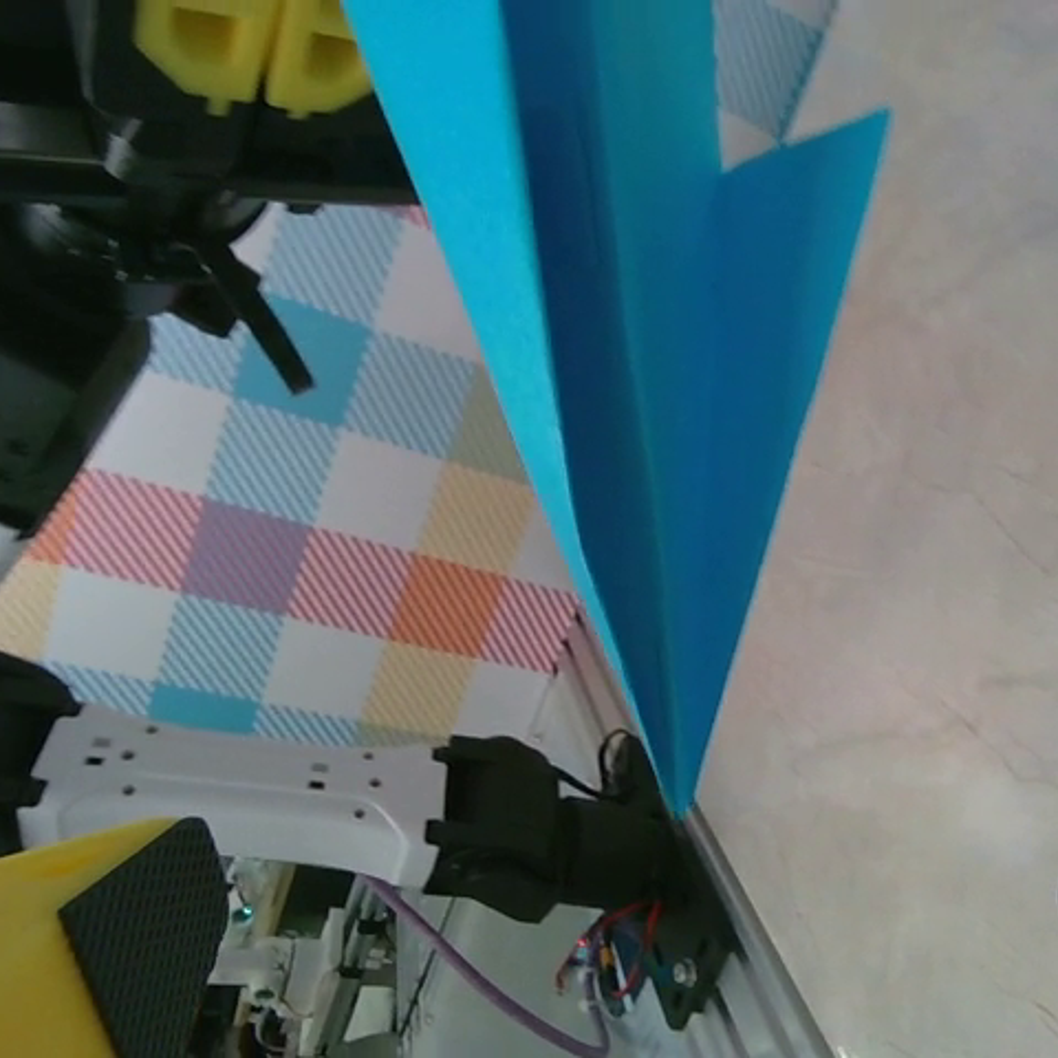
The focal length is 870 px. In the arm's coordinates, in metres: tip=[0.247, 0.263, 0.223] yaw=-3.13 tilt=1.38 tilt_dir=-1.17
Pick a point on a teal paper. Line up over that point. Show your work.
Teal paper: at (651, 296)
Spot straight below the gripper: right of the picture
Error right in the picture ~ 0.025 m (measured in the arm's xy plane; from this camera angle, the point appears left of the landing spot)
Error up in the picture ~ 0.062 m
Picture right, in the arm's axes = (cos(yaw), sin(yaw)) = (cos(-3.13), sin(-3.13)) = (-1.000, -0.012)
Picture up, in the arm's axes = (-sin(yaw), cos(yaw)) = (0.012, -1.000)
Move = error right * picture right + error up * picture up = 0.025 * (-1.000, -0.012) + 0.062 * (0.012, -1.000) = (-0.024, -0.062) m
Goal = tip + move = (0.247, 0.263) + (-0.024, -0.062) = (0.223, 0.201) m
Distance to move = sqrt((-0.024)**2 + (-0.062)**2) = 0.066 m
Already lined up (within 0.02 m)? 0.066 >= 0.02, so no
